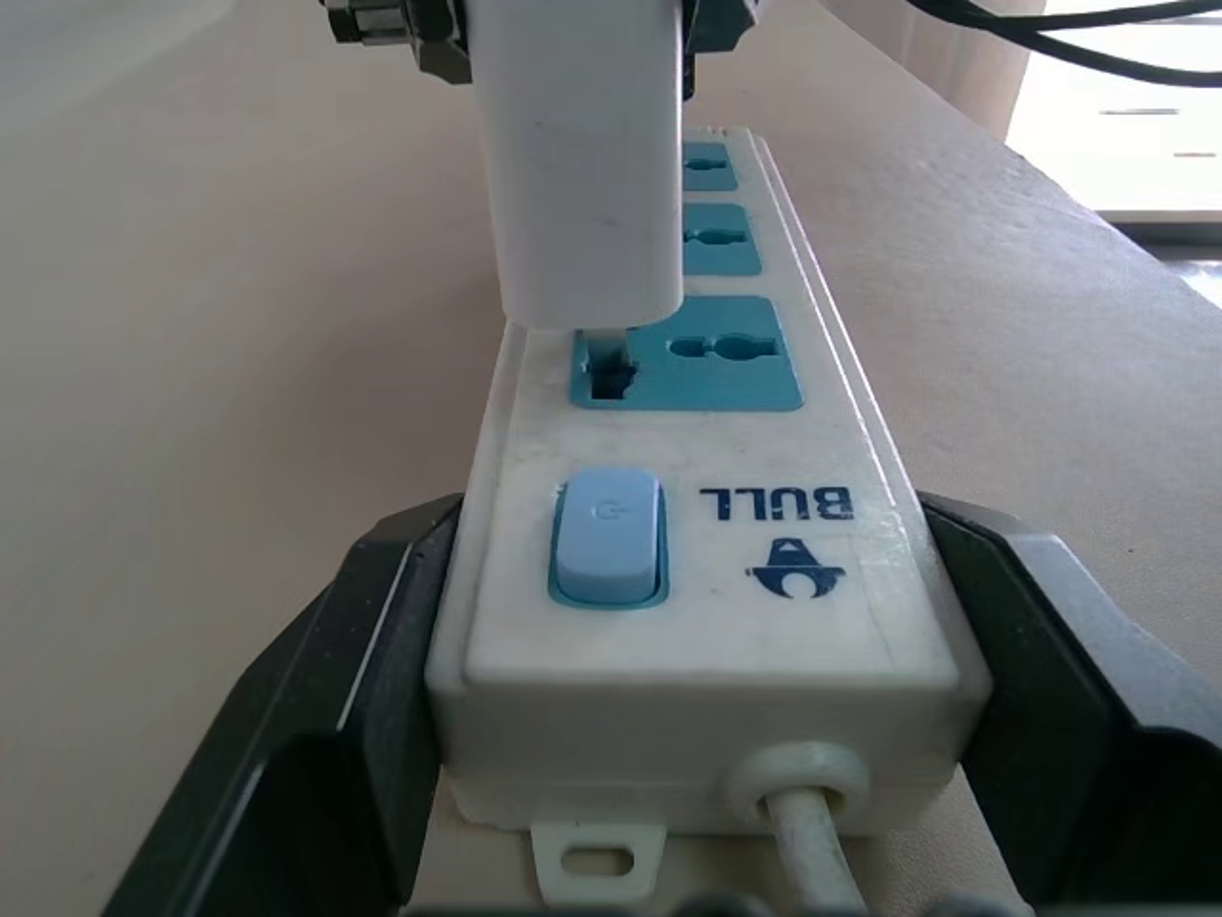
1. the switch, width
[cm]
approximately 1.1 cm
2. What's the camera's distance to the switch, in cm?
approximately 8.4 cm
